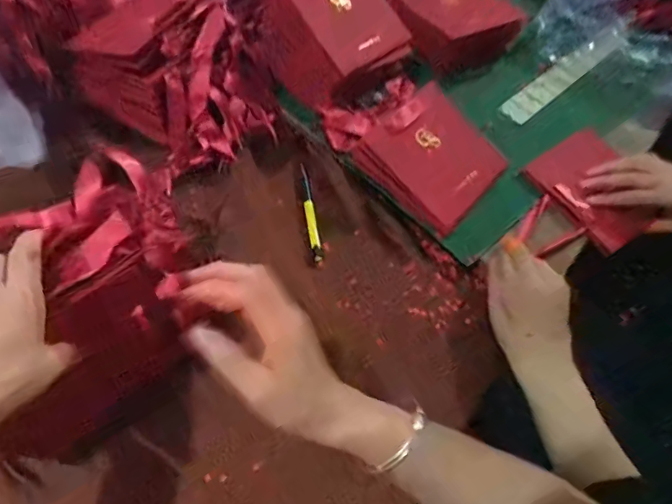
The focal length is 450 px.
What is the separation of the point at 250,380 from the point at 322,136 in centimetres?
35.7

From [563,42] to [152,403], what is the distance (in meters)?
0.74

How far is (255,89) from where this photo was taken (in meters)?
0.55

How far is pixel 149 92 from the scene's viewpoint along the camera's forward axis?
0.46 meters

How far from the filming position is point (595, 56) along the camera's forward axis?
2.407 feet

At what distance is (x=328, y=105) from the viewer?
1.834 feet

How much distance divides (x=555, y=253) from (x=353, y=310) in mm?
309

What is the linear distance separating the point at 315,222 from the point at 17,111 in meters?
0.31

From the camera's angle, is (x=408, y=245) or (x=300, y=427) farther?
(x=408, y=245)

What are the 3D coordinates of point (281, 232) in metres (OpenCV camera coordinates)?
(-0.062, -0.023, 0.510)

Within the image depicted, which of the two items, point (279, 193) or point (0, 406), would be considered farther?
point (279, 193)

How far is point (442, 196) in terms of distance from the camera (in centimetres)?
53.6

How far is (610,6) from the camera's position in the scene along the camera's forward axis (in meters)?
0.75

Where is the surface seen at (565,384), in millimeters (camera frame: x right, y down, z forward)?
(213, 124, 447)

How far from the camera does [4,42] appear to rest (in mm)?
497

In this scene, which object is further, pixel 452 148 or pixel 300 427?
pixel 452 148

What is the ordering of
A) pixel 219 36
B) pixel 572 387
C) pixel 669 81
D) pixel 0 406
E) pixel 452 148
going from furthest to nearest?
pixel 669 81
pixel 452 148
pixel 219 36
pixel 572 387
pixel 0 406

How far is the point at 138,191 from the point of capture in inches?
14.94

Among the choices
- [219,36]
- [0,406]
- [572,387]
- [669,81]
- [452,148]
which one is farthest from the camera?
[669,81]

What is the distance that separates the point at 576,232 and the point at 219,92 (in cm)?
46.0

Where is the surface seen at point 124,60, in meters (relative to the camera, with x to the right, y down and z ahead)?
(-0.220, -0.200, 0.452)

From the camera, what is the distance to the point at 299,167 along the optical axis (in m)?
0.55
